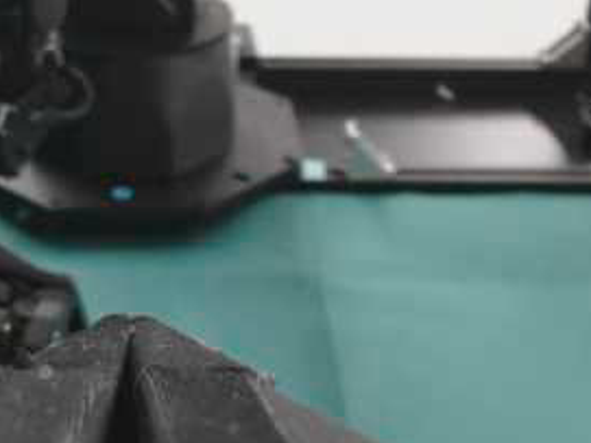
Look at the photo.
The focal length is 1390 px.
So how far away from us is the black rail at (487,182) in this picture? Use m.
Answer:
0.742
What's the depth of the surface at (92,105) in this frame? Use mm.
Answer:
657
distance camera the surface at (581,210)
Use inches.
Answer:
28.6
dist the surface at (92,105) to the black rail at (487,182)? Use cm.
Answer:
21.5
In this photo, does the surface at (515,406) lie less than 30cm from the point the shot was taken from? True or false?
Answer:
False
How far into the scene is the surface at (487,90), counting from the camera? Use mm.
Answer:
845
